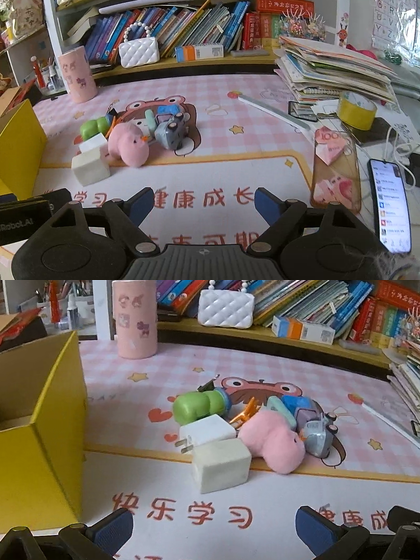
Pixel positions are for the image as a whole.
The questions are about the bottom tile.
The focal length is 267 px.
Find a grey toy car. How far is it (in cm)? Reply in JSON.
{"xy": [319, 432], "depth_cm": 29.8}
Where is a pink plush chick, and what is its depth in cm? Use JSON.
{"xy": [272, 444], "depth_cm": 27.8}
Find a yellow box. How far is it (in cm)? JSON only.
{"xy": [7, 463], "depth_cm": 15.0}
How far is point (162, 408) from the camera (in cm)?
36.9
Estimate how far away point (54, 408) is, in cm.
19.4
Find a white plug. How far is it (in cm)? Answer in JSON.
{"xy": [206, 433], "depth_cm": 29.5}
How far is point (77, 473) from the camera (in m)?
0.247
